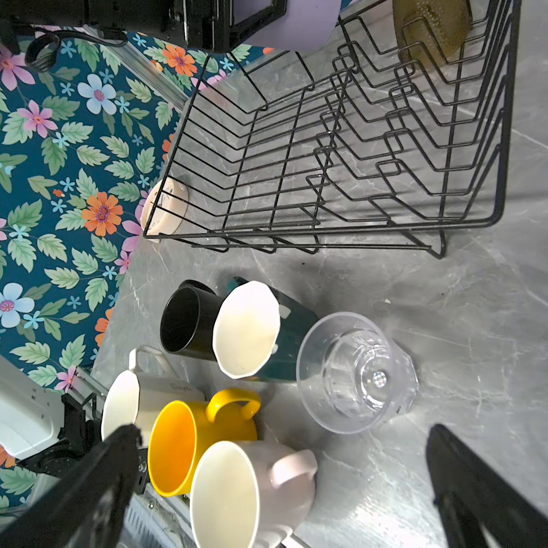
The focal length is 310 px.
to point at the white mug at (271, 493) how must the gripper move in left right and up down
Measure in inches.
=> 0.1 left; 6.8 down
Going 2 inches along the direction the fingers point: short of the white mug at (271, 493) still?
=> yes
